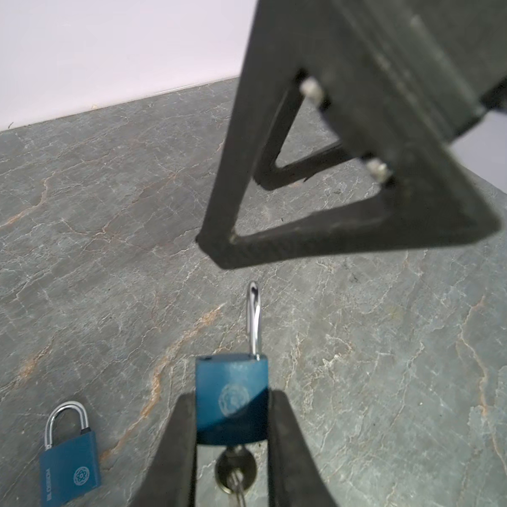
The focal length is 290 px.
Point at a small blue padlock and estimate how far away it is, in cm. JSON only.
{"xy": [70, 465], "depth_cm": 20.5}
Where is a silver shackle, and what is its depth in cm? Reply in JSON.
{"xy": [75, 405], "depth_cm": 23.6}
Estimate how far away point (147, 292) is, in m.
0.304
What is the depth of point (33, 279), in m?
0.300
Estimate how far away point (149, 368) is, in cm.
26.1
